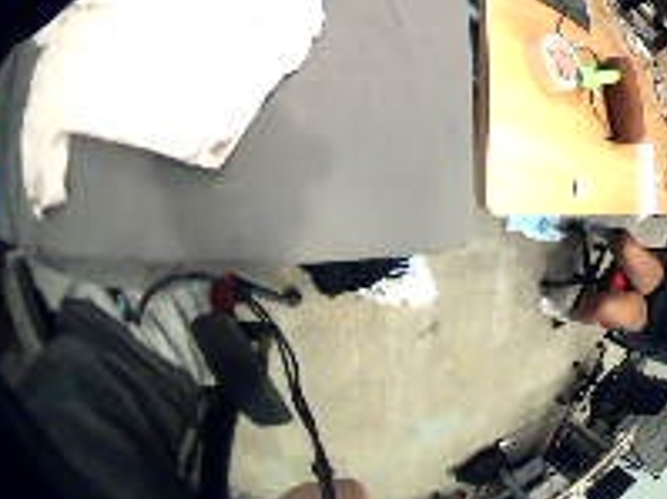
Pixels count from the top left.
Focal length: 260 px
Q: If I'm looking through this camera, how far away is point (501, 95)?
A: 32.1 cm.
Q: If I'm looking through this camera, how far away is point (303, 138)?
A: 25.7 cm.
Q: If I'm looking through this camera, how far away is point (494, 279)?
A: 161.3 cm.
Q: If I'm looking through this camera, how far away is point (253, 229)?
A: 27.3 cm.
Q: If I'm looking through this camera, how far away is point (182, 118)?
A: 23.0 cm.
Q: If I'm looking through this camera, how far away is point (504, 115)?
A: 33.1 cm.
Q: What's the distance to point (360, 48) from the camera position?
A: 23.7 cm.
